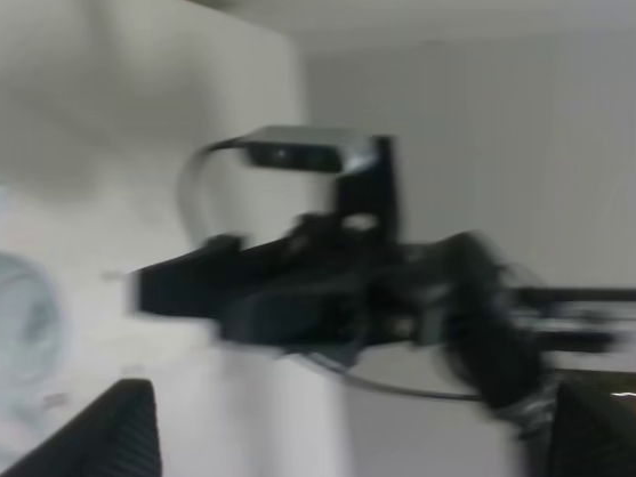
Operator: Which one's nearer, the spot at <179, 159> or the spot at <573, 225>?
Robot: the spot at <179, 159>
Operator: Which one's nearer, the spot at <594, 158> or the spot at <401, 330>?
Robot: the spot at <401, 330>
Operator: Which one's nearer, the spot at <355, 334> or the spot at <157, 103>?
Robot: the spot at <355, 334>
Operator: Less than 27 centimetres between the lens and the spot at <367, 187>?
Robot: no
